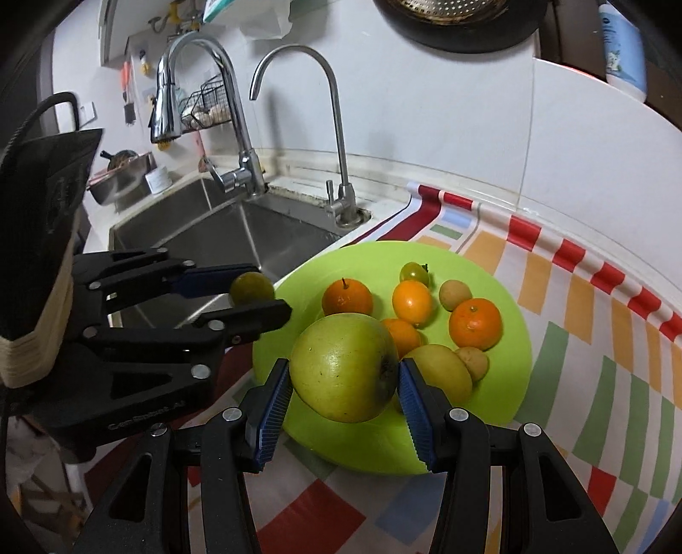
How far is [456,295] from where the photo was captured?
0.204 m

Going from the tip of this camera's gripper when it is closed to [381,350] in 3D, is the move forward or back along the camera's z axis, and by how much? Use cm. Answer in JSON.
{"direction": "back", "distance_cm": 3.3}

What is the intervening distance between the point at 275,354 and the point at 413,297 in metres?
0.113

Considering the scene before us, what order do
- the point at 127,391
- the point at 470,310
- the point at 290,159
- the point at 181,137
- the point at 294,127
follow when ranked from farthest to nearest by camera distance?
the point at 181,137
the point at 290,159
the point at 294,127
the point at 470,310
the point at 127,391

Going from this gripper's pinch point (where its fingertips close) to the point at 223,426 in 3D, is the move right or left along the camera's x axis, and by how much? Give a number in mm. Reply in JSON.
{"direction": "left", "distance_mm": 38}

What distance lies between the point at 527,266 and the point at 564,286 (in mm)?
55

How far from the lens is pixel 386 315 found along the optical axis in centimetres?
21.9

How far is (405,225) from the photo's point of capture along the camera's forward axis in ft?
1.103

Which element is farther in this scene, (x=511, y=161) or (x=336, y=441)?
(x=511, y=161)

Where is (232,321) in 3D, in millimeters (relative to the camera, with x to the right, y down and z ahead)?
(-55, 14, 121)

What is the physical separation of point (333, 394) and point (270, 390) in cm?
2.4

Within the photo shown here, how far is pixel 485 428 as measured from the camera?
0.063m

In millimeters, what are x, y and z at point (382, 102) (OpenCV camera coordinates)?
(57, -282, 312)

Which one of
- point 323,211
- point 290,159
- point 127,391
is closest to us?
point 127,391

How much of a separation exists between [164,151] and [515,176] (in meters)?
1.077

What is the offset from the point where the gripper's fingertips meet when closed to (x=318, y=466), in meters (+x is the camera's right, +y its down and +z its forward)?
(-0.018, 0.073, 0.011)

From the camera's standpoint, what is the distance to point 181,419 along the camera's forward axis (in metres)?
0.164

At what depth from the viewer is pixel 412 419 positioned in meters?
0.087

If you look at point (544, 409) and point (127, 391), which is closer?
point (127, 391)

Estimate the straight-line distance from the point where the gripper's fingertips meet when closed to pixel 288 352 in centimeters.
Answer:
7.5

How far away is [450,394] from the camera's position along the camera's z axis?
0.127 meters

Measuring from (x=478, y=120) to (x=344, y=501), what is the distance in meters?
0.396

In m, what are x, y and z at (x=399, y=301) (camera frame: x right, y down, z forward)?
(0.043, 0.006, 0.203)

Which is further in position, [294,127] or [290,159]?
[290,159]

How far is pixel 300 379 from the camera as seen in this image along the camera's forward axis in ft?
0.323

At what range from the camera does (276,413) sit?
0.086 metres

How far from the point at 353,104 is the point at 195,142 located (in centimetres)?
80.0
